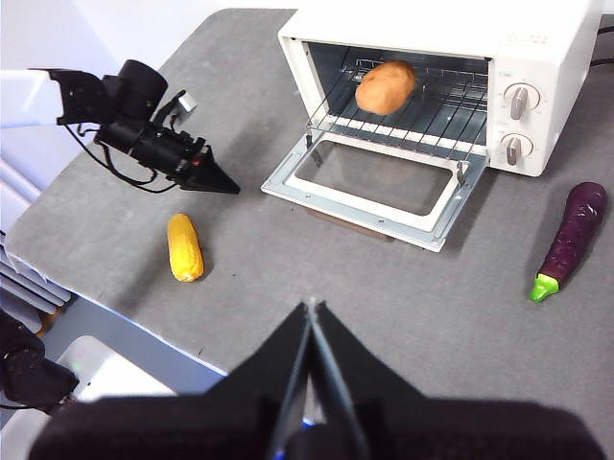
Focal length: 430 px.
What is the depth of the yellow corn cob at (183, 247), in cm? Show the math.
Real span ~ 4.2 cm
Opposite edges: (169, 250), (197, 245)
Span in the image = sqrt((197 - 169)**2 + (250 - 245)**2) = 28 px
Depth = focal length * real span / span in the image = 430 * 4.2 / 28 = 64.5 cm
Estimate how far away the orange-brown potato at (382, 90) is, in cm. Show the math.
Real span ~ 7.6 cm
Opposite edges: (369, 110), (402, 61)
Span in the image = sqrt((402 - 369)**2 + (110 - 61)**2) = 59 px
Depth = focal length * real span / span in the image = 430 * 7.6 / 59 = 55.4 cm
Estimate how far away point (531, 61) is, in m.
0.433
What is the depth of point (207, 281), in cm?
64.8
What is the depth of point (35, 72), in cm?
46.0
